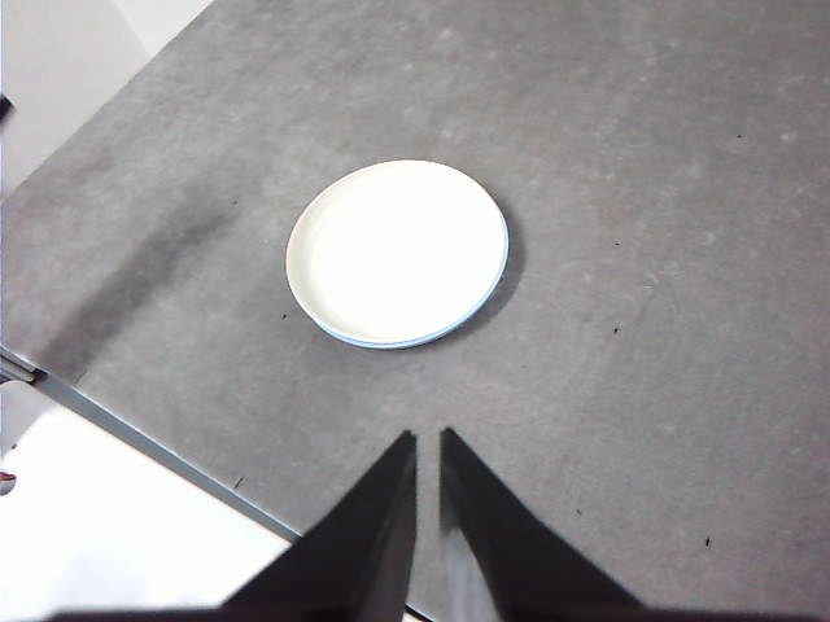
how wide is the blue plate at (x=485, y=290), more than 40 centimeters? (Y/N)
N
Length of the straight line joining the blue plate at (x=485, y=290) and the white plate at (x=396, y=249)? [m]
0.101 meters
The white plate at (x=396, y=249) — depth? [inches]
21.6 inches
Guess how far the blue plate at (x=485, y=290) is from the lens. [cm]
49.9 centimeters
